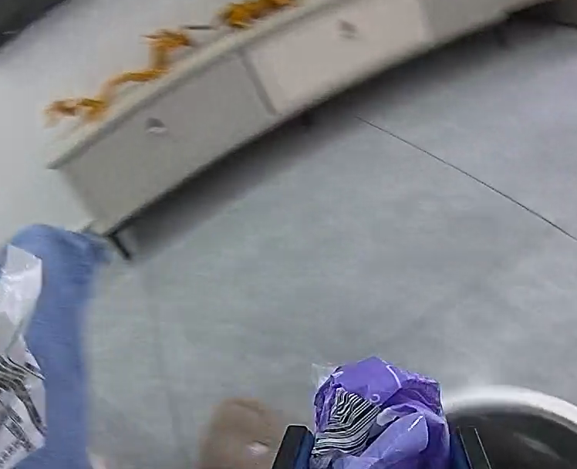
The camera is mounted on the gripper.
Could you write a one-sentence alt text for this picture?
A gripper holds a crumpled wrapper above a grey tiled floor, with a low cabinet in the background.
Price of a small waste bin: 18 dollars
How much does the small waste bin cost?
The small waste bin costs 18 dollars.
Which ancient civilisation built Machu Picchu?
The Inca
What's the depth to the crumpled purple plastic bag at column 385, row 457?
9.2 centimetres
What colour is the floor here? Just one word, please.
Grey
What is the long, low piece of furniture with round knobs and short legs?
A low cabinet
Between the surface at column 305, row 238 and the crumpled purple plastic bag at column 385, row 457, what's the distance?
99.4 centimetres
